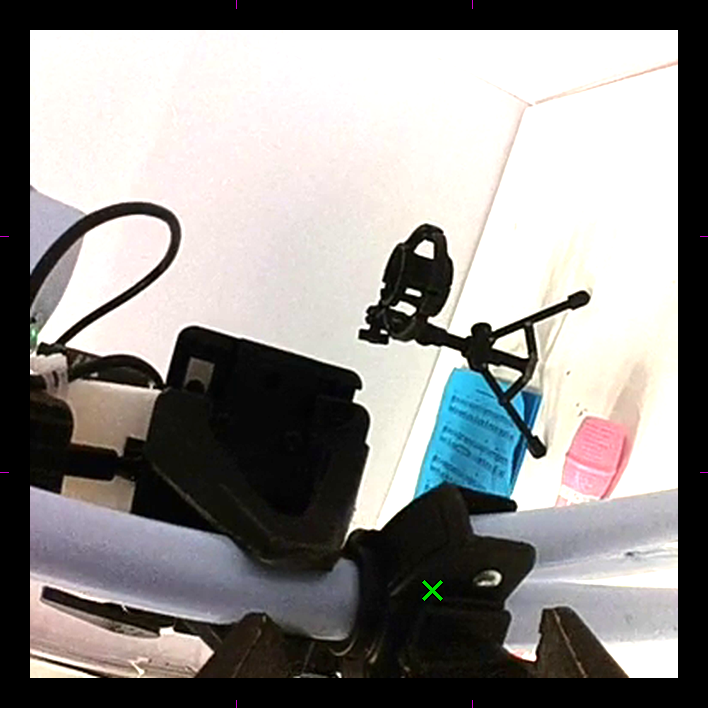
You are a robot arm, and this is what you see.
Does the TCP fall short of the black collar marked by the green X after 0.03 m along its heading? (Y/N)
N
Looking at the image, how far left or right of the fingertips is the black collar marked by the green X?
right: 0.005 m
